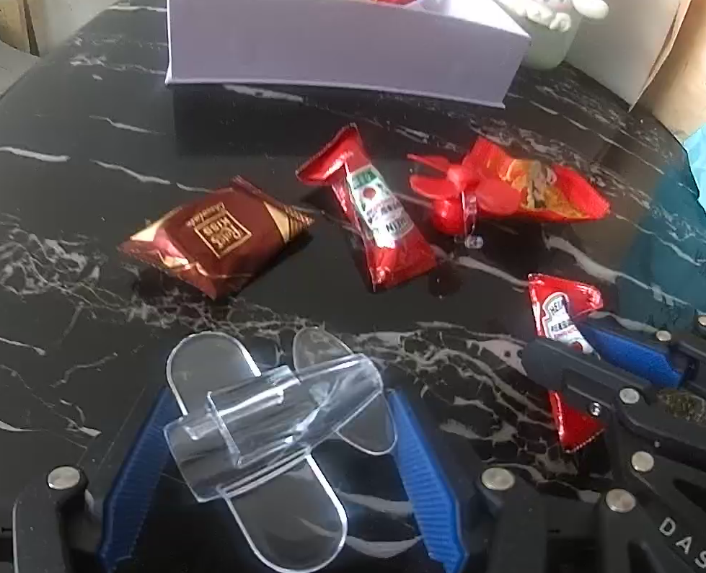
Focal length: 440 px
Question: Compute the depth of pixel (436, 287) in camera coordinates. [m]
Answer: 0.184 m

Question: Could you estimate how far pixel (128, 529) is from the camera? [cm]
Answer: 7.1 cm

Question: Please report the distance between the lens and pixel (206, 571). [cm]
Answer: 10.8 cm

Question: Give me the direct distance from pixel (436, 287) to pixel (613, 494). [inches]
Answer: 4.8 in

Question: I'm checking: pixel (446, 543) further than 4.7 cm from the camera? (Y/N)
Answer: Y

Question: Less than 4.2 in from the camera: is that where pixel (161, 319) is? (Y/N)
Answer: N

